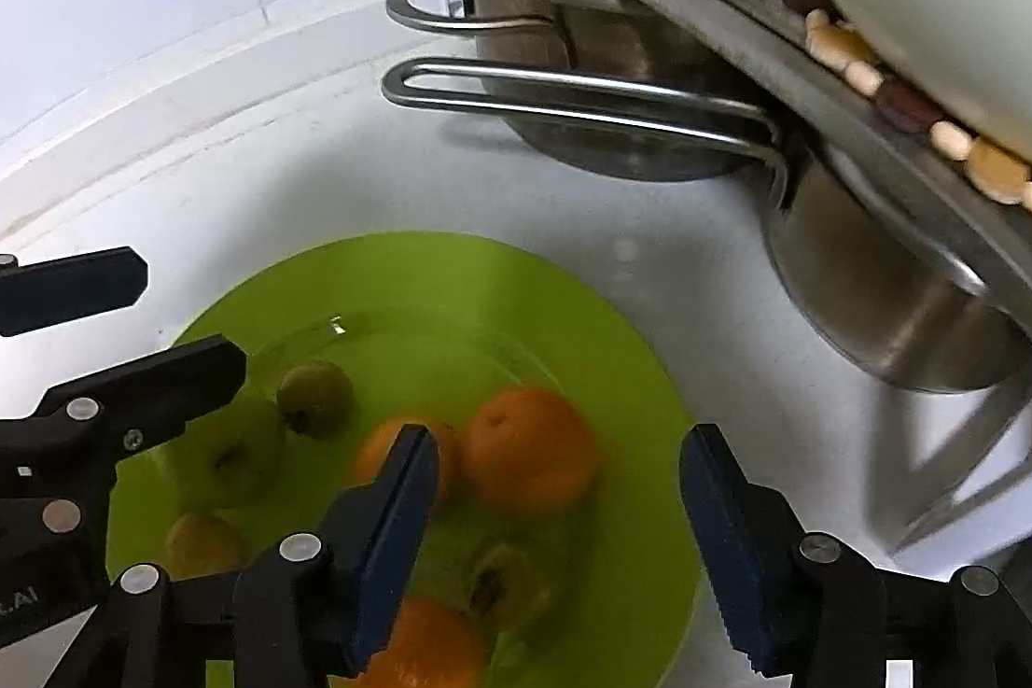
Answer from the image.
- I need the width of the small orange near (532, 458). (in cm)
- 3.9 cm
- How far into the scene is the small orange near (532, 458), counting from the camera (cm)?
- 15.8 cm
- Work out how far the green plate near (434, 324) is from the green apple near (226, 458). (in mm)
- 97 mm
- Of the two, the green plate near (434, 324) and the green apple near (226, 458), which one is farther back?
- the green plate
